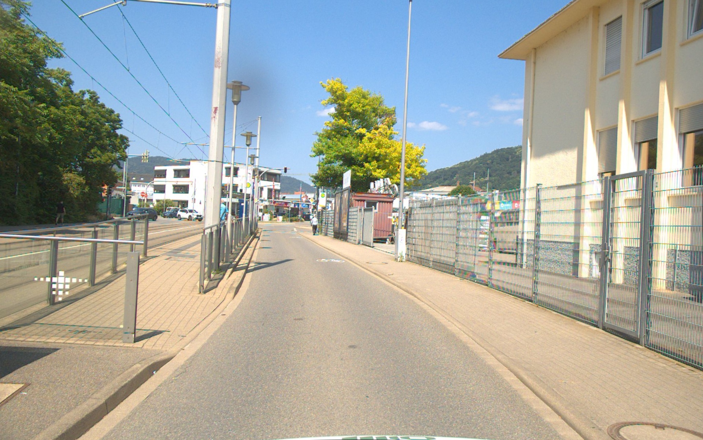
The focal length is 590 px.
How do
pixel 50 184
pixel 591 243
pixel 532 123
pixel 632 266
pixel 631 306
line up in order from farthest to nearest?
pixel 50 184 > pixel 532 123 > pixel 591 243 > pixel 632 266 > pixel 631 306

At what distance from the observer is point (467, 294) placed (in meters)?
11.9

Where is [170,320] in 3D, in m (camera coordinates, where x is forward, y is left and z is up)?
(8.13, 2.57, -1.36)

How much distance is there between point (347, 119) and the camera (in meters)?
53.9

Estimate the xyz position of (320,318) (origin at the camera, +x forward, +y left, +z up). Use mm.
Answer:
(8974, 563, -1469)

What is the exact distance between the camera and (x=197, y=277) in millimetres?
12198

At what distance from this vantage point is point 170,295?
10263 mm

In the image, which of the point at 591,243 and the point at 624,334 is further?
the point at 591,243

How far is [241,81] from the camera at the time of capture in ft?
50.5

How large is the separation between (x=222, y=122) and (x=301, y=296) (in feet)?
14.3

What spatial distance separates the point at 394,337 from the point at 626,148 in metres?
9.88

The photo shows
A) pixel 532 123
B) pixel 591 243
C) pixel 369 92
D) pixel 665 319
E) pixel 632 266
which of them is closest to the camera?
pixel 665 319

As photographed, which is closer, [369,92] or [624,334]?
[624,334]

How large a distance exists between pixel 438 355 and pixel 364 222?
89.3 ft

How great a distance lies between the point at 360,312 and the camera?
31.3ft

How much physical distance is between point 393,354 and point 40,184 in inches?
1813

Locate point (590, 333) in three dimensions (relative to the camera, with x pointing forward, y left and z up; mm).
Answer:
(8054, -3175, -1510)

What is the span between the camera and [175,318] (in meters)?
8.33

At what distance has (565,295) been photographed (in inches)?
380

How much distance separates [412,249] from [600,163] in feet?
23.2

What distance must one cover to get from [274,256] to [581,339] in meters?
15.9

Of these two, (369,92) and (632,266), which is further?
(369,92)

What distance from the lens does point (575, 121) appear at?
1728 centimetres
